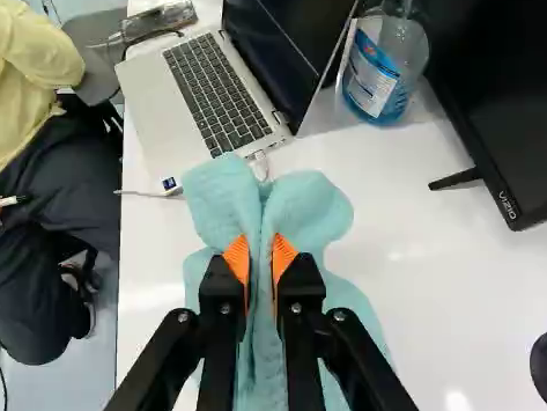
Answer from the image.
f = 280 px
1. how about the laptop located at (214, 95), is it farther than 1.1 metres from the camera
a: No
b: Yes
a
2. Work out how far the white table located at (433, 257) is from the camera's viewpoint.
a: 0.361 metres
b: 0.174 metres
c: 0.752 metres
a
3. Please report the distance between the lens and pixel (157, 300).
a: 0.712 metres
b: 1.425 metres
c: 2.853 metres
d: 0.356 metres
d
